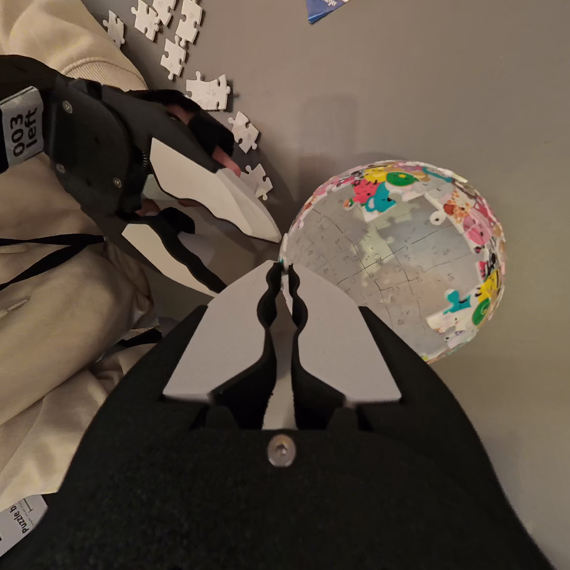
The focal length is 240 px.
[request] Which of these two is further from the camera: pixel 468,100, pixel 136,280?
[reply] Pixel 136,280
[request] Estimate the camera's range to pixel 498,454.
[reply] 227 mm
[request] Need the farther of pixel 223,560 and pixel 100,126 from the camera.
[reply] Pixel 100,126
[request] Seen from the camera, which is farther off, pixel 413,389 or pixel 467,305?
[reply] Pixel 467,305
